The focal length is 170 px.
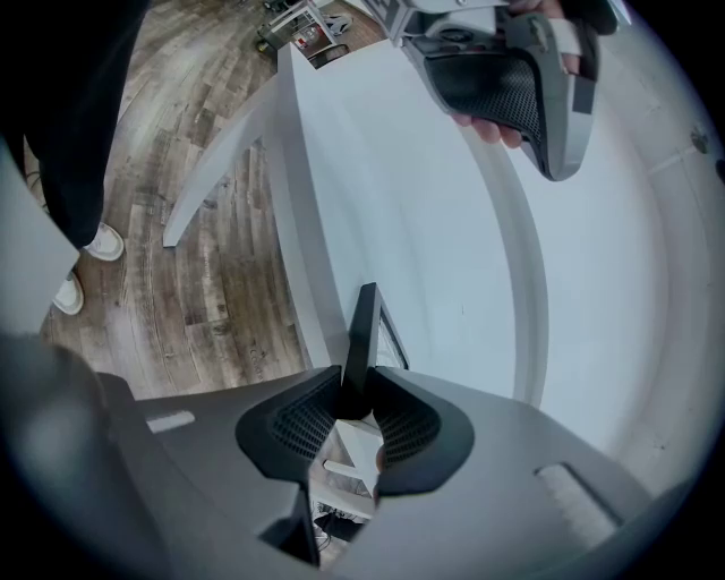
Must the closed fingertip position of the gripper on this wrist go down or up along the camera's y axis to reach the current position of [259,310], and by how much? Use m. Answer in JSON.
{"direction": "down", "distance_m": 0.076}

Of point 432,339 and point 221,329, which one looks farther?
point 432,339

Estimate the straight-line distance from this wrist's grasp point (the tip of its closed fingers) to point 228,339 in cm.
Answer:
87.7

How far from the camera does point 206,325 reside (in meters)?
0.605

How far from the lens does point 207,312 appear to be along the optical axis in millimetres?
623

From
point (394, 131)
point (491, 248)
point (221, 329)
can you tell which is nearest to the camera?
point (221, 329)

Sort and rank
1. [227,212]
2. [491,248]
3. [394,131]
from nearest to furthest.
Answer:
[227,212] < [491,248] < [394,131]

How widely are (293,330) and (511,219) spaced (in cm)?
153.1

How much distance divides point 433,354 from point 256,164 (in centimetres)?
179.1

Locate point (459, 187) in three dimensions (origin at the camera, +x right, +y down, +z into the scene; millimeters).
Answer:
(604, -626, 886)

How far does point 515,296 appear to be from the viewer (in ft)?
2.677

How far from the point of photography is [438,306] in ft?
3.265

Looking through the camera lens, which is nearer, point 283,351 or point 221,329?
point 221,329

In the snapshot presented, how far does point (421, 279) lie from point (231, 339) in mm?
1097

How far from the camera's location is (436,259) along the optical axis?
98.1 centimetres

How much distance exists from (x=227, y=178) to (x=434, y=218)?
1287mm

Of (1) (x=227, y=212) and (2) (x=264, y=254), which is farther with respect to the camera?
(2) (x=264, y=254)

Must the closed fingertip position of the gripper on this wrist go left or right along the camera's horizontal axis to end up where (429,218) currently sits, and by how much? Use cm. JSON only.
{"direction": "right", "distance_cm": 42.8}

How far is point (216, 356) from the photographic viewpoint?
0.611 m

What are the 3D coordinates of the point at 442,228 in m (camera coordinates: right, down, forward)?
(0.489, -0.365, 0.952)

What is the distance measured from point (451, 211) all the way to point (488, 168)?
0.405m

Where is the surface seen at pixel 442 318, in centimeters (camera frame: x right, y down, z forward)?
(49.8, 19.1, 99.2)

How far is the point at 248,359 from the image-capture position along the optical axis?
742 mm

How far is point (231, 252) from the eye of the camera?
0.776 meters

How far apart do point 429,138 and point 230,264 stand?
1.478 meters

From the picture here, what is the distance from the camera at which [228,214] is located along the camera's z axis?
0.768m

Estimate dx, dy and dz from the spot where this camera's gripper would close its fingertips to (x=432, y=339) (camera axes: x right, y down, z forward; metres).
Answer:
(0.453, 0.273, 0.911)
